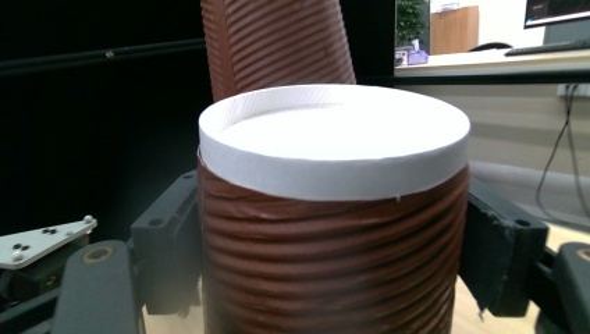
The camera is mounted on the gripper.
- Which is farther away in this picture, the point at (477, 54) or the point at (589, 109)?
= point at (477, 54)
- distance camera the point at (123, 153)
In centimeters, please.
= 114.9
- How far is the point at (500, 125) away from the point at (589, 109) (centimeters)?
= 30.3
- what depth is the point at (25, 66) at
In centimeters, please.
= 93.0
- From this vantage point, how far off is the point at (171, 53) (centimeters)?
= 117.8
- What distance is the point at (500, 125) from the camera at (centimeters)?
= 140.2
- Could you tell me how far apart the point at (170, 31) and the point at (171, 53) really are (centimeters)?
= 8.5
